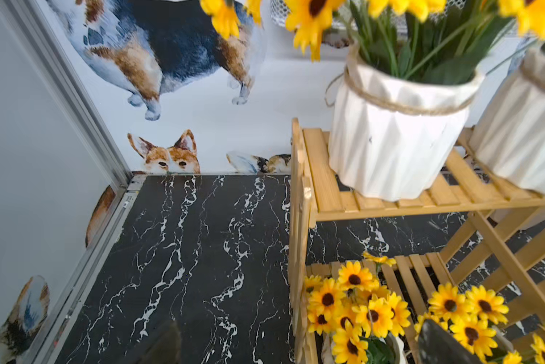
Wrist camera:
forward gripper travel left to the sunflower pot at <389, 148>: 8.6 cm
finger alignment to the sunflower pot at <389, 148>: 5.5 cm to the right and 4.4 cm up
